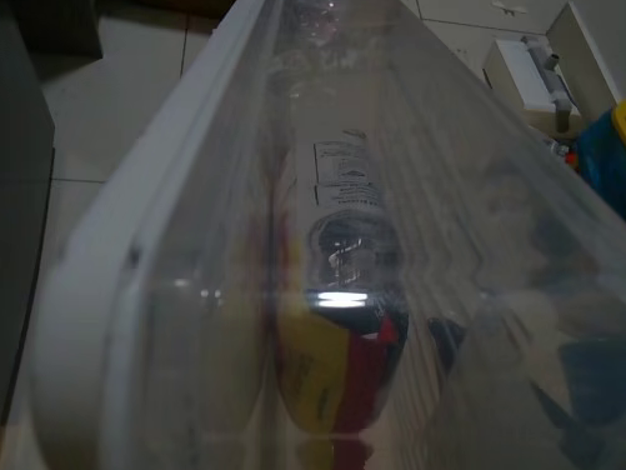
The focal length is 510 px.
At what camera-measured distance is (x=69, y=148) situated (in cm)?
88.7

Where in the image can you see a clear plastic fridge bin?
[199, 261]

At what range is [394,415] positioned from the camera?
9.8 cm

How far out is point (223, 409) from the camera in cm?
8.8

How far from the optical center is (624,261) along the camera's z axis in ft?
0.34

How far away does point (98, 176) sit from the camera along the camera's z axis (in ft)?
2.86

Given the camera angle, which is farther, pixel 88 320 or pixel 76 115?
pixel 76 115

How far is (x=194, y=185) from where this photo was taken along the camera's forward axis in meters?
0.08

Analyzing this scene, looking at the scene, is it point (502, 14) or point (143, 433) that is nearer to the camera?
point (143, 433)

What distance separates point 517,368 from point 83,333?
0.07 meters

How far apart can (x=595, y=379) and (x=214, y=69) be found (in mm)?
104

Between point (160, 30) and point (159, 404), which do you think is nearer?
point (159, 404)

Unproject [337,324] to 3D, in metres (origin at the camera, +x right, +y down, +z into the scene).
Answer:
(0.005, 0.016, 0.090)

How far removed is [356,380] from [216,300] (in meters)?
0.03

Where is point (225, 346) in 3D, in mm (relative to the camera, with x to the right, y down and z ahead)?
(-15, 19, 85)

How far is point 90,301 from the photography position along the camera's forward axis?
6.2 centimetres

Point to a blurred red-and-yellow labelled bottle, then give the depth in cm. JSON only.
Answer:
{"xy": [336, 363], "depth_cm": 9.3}

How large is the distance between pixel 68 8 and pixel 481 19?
0.99 m

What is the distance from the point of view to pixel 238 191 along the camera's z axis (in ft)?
0.34
